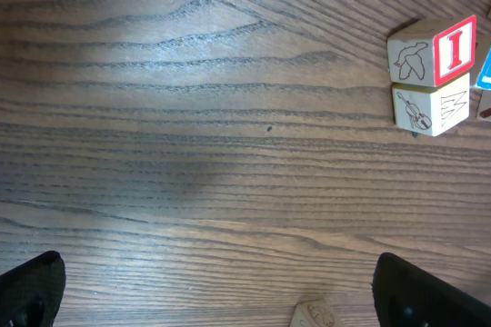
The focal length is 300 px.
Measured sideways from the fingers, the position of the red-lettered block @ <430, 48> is 0.118 metres to the right.
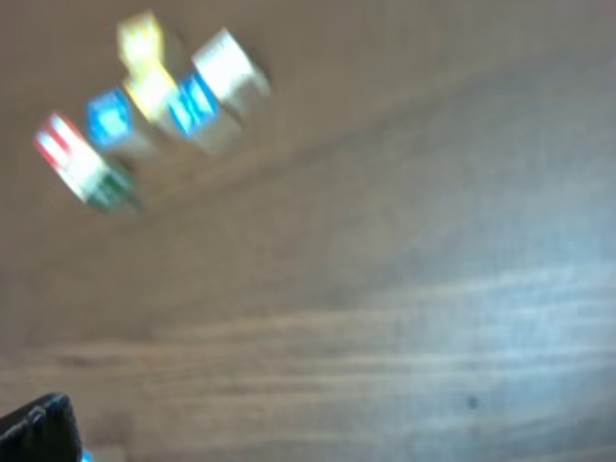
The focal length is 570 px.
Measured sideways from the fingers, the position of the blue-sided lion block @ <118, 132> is 0.157 metres to the left.
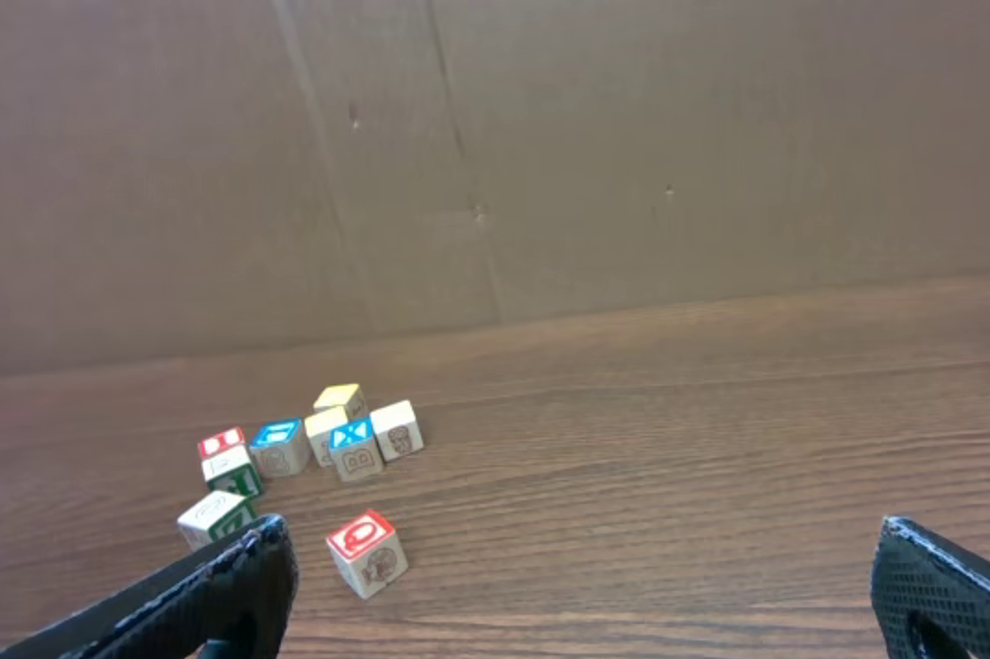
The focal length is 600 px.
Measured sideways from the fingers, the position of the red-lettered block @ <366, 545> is 0.120 metres to the left.
